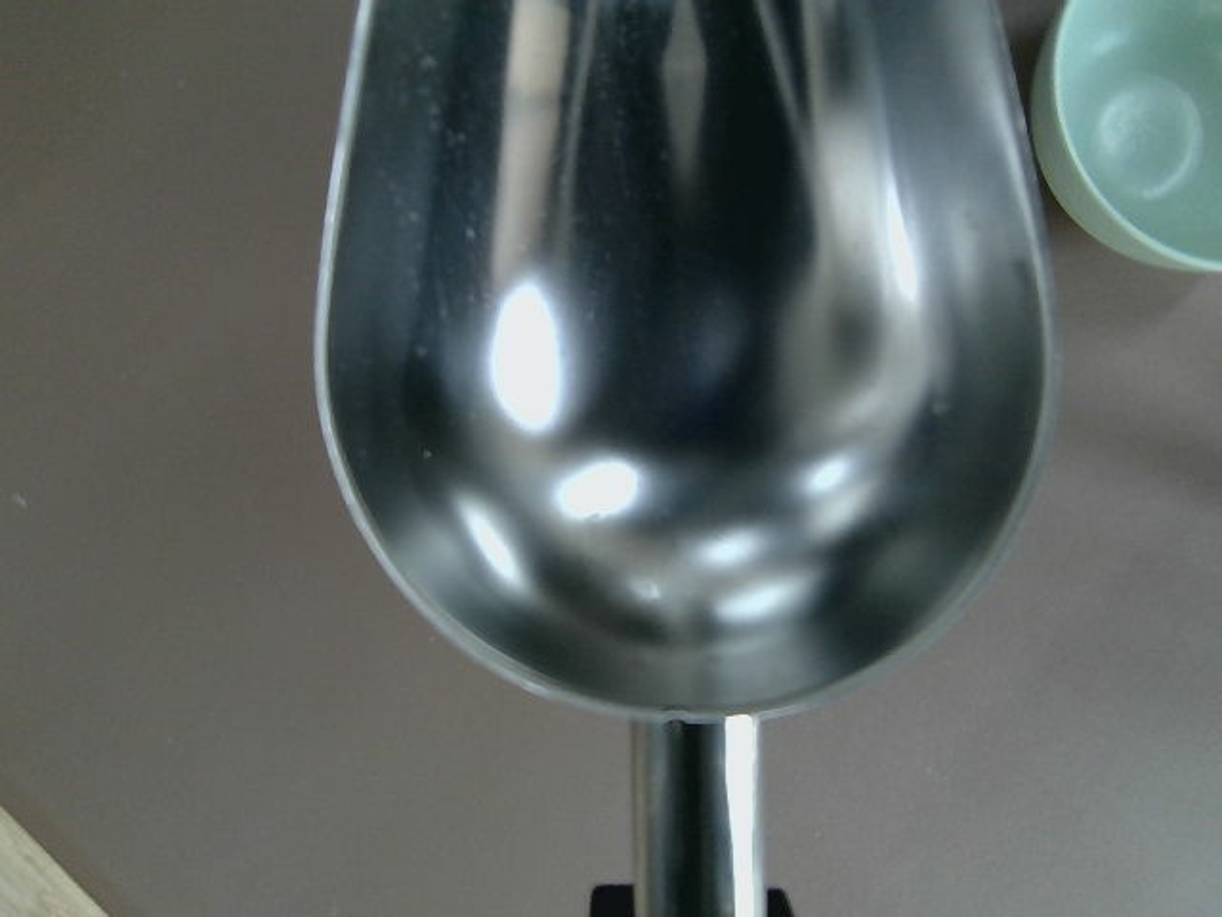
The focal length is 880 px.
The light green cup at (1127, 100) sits 36 cm from the camera.
